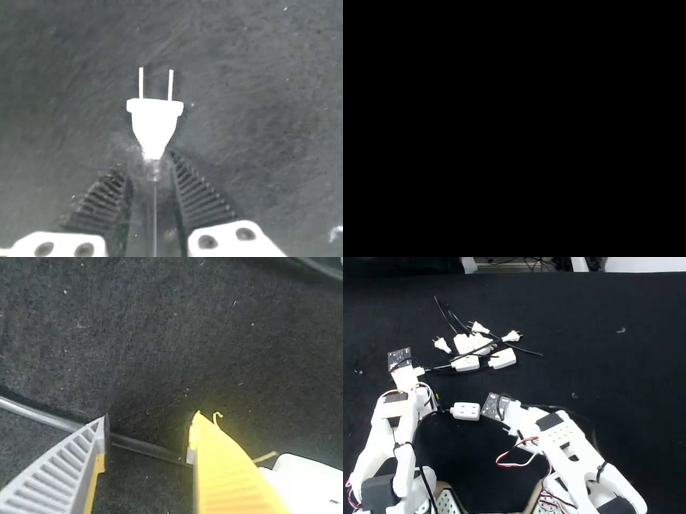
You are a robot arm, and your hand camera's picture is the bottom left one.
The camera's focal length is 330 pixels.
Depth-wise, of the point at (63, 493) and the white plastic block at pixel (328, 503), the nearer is the point at (63, 493).
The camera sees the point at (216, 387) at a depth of 130 millimetres.
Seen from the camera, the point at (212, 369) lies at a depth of 129 millimetres.
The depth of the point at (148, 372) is 125 millimetres.
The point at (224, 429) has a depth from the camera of 134 millimetres.
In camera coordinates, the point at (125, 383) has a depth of 124 millimetres.
